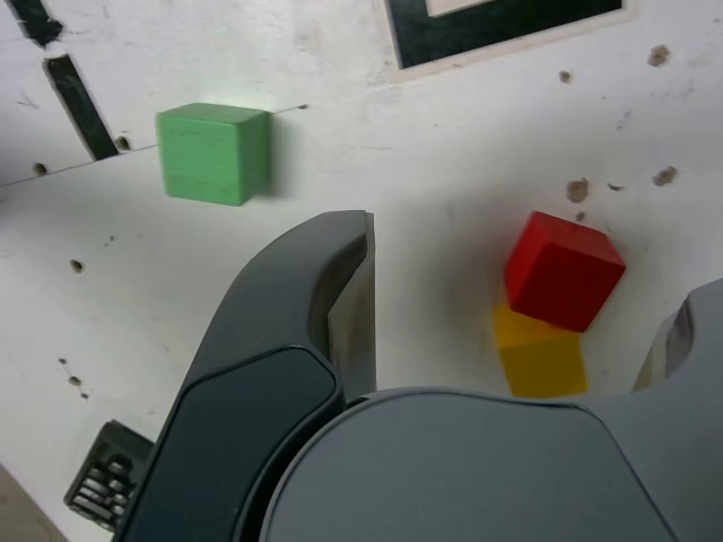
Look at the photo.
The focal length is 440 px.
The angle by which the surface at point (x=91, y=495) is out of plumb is 83°.
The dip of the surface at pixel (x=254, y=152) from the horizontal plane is 88°.
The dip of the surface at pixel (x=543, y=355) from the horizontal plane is 3°.
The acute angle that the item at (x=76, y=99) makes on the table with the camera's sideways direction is 72°.
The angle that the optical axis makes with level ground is 60°.
